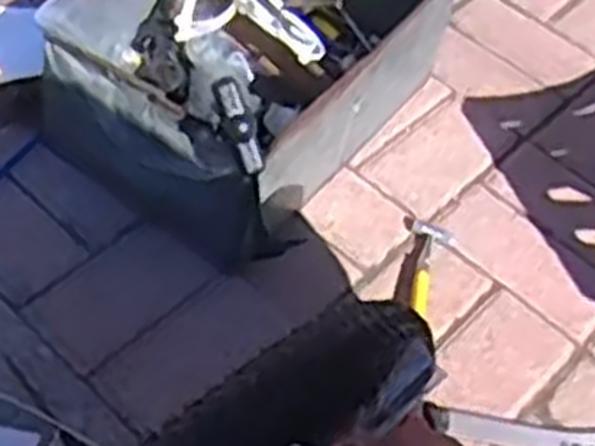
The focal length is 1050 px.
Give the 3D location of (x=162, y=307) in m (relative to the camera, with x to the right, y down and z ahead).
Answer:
(-0.132, 0.083, 1.028)

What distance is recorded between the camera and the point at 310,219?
1.15 m

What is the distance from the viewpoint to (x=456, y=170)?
1.20 m

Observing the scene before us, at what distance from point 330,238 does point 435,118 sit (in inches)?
8.83

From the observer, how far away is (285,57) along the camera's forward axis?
108.4 centimetres

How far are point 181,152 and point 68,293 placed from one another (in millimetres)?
177

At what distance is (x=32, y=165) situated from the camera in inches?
43.30

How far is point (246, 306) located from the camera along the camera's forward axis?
3.423 feet

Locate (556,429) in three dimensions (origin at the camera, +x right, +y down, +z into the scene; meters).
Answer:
(0.242, 0.193, 1.025)

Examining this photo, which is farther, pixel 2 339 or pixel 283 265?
pixel 283 265

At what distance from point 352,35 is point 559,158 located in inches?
11.02

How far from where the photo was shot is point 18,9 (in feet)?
4.01

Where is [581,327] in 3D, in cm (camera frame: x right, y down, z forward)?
(28.8, 10.6, 111.1)

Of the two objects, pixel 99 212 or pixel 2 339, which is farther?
pixel 99 212

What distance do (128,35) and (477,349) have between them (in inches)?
19.34

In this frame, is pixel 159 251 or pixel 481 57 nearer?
pixel 159 251

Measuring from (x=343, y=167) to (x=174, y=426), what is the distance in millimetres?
728

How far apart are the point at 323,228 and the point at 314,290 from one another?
9.0 cm

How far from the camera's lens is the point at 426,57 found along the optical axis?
1286mm

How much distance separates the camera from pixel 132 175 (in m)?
1.04

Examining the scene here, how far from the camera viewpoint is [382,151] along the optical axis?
1202 millimetres

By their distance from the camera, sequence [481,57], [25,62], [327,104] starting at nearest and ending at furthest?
1. [327,104]
2. [25,62]
3. [481,57]

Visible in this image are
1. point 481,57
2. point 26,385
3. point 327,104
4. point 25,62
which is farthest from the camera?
point 481,57
